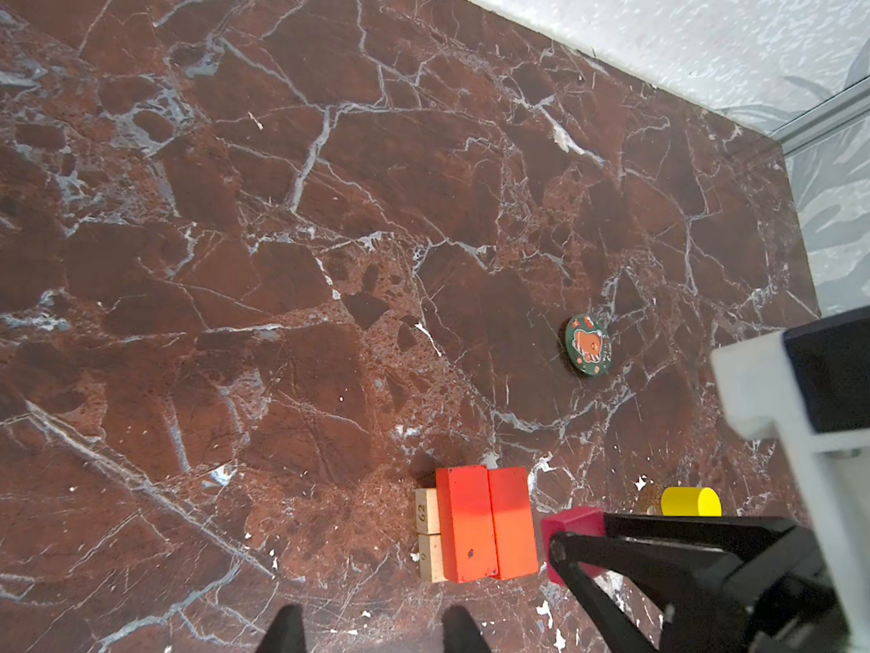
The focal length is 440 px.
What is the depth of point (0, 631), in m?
0.184
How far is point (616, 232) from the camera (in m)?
0.411
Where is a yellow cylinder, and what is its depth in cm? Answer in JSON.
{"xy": [684, 502], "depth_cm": 35.6}
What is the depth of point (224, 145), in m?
0.264
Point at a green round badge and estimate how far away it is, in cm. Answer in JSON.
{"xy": [585, 333], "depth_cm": 35.7}
